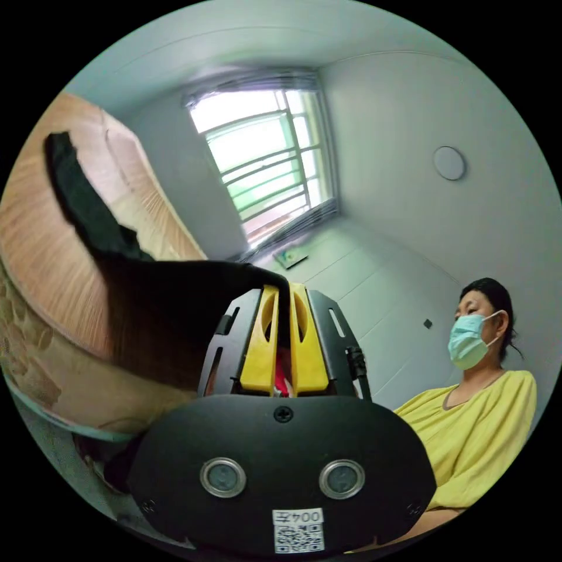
Along the camera's viewing axis, the spot at pixel (275,235) is 3.4 m out.
Measured from the camera, the farther of the spot at pixel (323,172) and the spot at pixel (360,341) is the spot at pixel (323,172).
As far as I can tell, the spot at pixel (387,386) is 1.6 m from the camera.
In terms of distance to the camera, between the spot at pixel (261,165) and the spot at pixel (413,349) the larger belongs to the spot at pixel (261,165).
